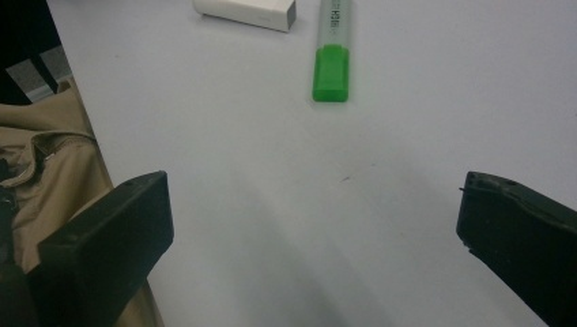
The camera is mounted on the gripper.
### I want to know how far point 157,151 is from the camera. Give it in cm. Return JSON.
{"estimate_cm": 19.4}

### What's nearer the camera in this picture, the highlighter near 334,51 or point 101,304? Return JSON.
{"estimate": "point 101,304"}

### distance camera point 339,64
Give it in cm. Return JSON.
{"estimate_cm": 19.8}

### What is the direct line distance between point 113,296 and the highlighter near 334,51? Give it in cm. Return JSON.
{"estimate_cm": 18.9}

